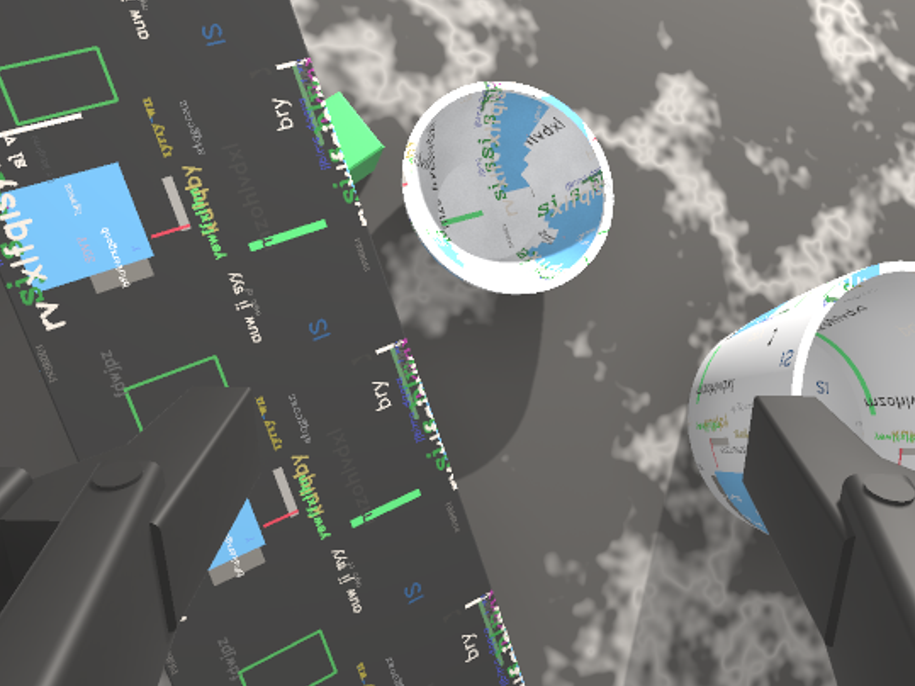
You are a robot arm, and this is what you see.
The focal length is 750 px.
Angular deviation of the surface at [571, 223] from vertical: 32 deg
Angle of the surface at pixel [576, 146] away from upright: 18 deg
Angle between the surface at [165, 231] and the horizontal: 14 deg
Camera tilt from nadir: 16 deg
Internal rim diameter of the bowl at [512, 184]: 7 cm
